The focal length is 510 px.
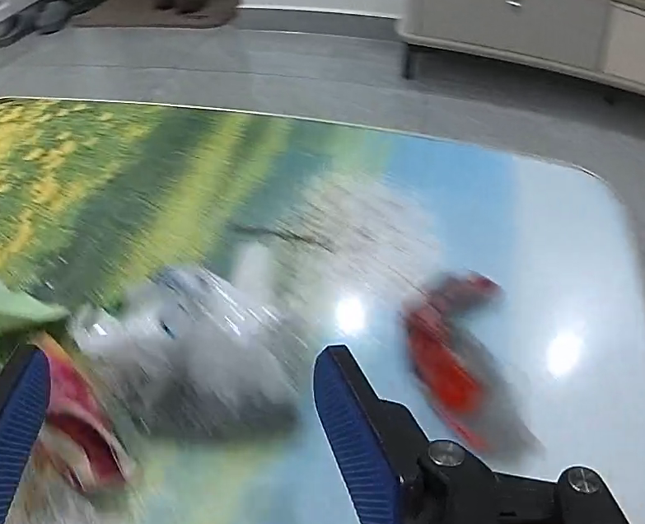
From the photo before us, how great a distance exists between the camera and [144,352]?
0.610 ft

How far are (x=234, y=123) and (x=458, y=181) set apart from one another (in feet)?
0.564

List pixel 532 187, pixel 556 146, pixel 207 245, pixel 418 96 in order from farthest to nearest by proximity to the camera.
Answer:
pixel 418 96 → pixel 556 146 → pixel 532 187 → pixel 207 245

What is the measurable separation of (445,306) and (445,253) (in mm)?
61

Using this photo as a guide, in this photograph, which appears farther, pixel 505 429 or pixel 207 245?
pixel 207 245

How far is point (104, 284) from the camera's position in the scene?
25.7cm

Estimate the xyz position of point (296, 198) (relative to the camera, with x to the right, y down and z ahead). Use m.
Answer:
(-0.016, -0.039, 0.312)

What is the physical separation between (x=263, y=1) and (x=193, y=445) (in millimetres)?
1827

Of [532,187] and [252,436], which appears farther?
[532,187]

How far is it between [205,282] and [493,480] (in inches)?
6.08

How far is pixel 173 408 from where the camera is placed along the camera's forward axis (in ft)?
0.629

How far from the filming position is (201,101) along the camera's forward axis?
1.351m

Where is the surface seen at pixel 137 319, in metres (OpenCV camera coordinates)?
(-0.073, 0.024, 0.193)

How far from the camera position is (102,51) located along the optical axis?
165.7cm

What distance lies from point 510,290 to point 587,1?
1.344 metres

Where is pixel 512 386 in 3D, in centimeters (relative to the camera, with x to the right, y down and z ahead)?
(9.3, 5.8, 22.4)

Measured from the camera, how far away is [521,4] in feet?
4.021

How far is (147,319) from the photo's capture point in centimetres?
19.1

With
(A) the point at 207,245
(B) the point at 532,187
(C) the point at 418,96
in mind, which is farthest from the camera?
(C) the point at 418,96

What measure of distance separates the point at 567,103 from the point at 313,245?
1483mm

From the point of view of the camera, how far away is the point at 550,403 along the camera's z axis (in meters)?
0.218

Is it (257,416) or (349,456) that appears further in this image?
(257,416)

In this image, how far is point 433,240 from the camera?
29.0 cm
